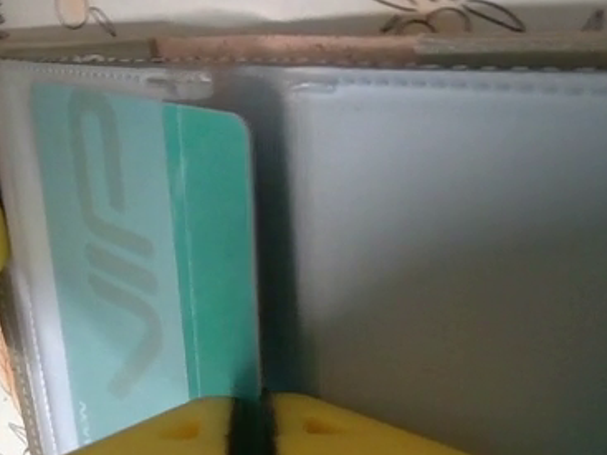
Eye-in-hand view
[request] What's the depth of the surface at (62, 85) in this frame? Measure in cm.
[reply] approx. 11 cm
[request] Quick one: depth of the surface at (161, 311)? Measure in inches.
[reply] approx. 4 in
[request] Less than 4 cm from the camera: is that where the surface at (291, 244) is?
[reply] no
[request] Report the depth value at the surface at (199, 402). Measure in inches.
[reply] approx. 3 in
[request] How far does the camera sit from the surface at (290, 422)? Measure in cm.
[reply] approx. 8 cm
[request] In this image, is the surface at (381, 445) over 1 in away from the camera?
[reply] yes
